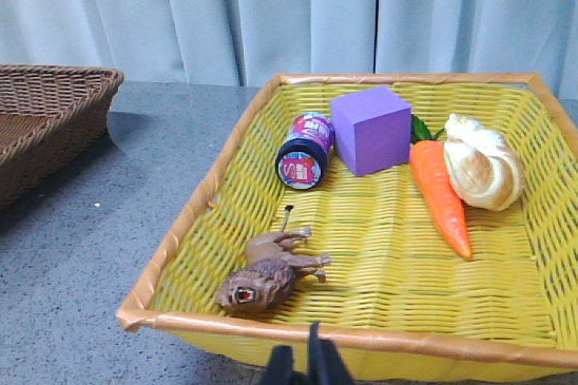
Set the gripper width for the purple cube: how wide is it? 2.9 inches.
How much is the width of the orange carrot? 1.0 inches.
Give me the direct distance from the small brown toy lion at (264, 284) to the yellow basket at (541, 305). 7.5 inches.
